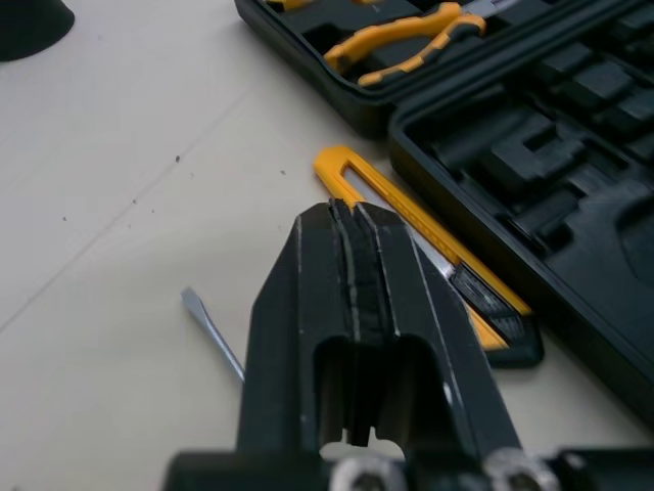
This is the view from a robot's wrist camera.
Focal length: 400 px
- How much distance lies between the point at <572, 35> and the point at <579, 222>, point to point?
(A) 5cm (B) 11cm
- (B) 11cm
- how far is it the point at <593, 181> to the point at <509, 241>
(A) 13cm (B) 6cm (C) 9cm
- (B) 6cm
- The point at <536, 65> from the point at <388, 406>, distance?
(A) 7cm (B) 14cm (C) 21cm (D) 10cm
- (C) 21cm
- Which one is more in the foreground, the point at <495, 227> or the point at <388, 406>?
(A) the point at <388, 406> (B) the point at <495, 227>
- (A) the point at <388, 406>
